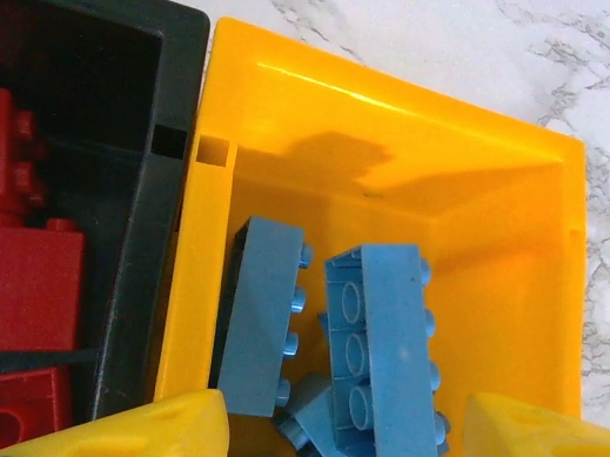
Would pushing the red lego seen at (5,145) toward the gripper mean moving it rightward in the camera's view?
yes

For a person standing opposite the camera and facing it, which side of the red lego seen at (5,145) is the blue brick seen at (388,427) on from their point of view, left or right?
left

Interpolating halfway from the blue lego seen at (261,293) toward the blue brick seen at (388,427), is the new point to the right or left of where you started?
right

